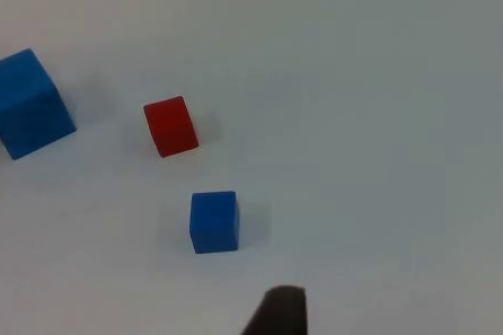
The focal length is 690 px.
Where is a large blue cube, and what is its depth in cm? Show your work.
Pixel: (21, 102)
Edge pixels: (0, 60), (43, 146)
Size in pixels = sqrt((43 - 0)**2 + (146 - 60)**2) = 96 px
Actual size ~ 6.9 cm
Distance from the camera = focal length * actual size / size in pixels = 690 * 6.9 / 96 = 49.6 cm
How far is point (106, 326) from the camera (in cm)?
41.9
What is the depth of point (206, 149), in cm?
50.8
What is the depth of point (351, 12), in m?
0.606
